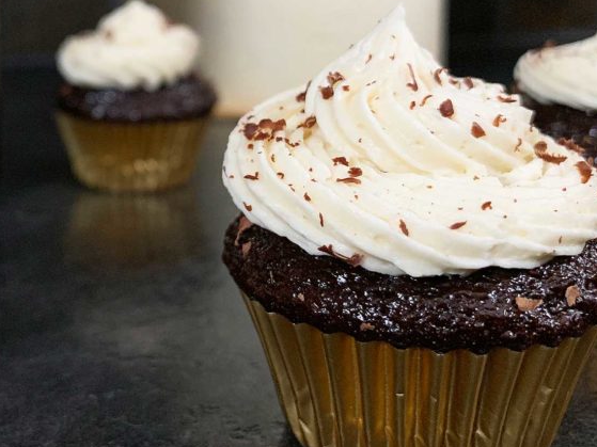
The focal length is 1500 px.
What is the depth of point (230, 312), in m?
0.370
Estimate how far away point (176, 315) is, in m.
0.369
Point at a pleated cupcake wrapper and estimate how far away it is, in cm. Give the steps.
Location: (420, 406)
Opposite edges: (279, 390), (561, 419)
Span in pixels = sqrt((561 - 279)^2 + (419 - 390)^2) = 283 px
True span: about 5.5 cm
Depth = focal length * true span / span in pixels = 1500 * 5.5 / 283 = 29.2 cm
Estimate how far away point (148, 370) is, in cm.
33.7
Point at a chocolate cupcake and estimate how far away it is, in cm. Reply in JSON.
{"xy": [417, 269], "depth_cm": 27.8}
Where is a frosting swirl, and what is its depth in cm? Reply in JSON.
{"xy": [410, 169], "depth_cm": 29.4}
